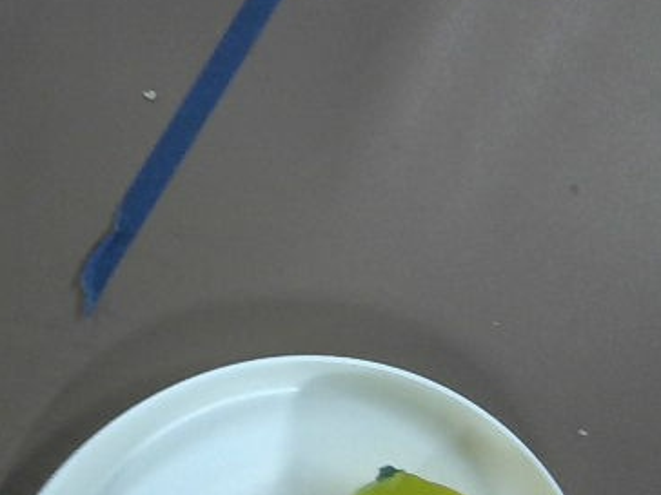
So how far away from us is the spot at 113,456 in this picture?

24.6 cm from the camera.

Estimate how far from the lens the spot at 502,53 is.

27.7 cm, roughly.

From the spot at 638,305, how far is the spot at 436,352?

Best guess: 6.9 cm.

